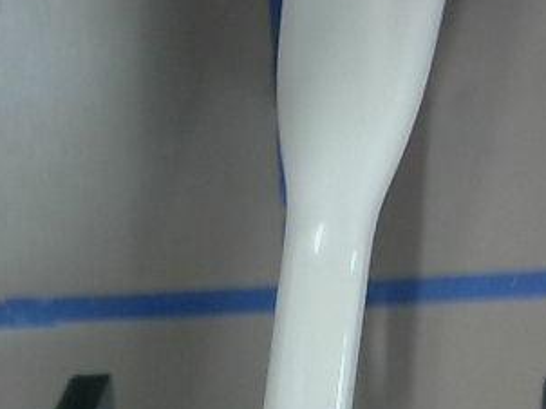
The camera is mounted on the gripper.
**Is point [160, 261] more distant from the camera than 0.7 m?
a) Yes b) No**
b)

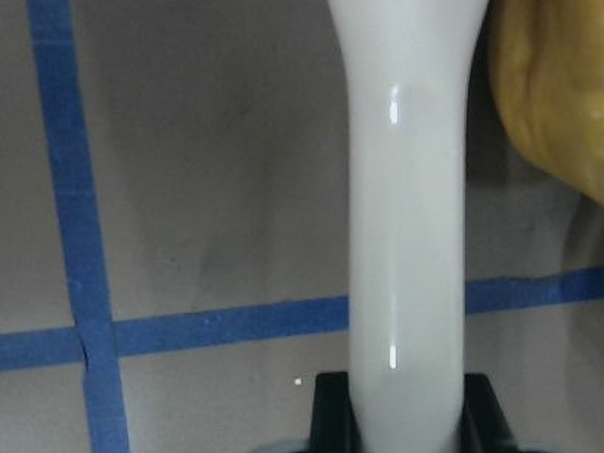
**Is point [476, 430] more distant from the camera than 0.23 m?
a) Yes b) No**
b)

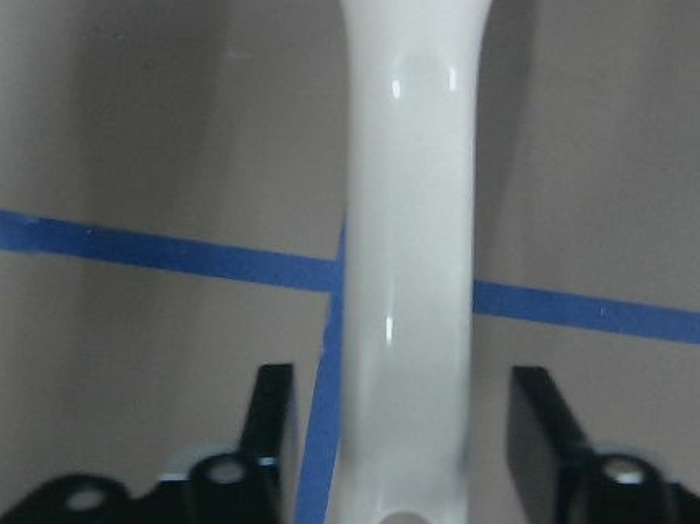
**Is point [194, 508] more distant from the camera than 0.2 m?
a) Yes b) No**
b)

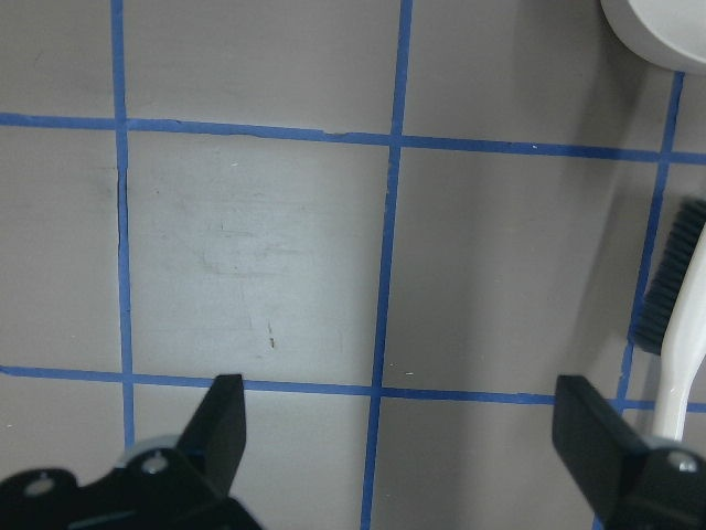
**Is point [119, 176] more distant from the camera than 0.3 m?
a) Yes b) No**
a)

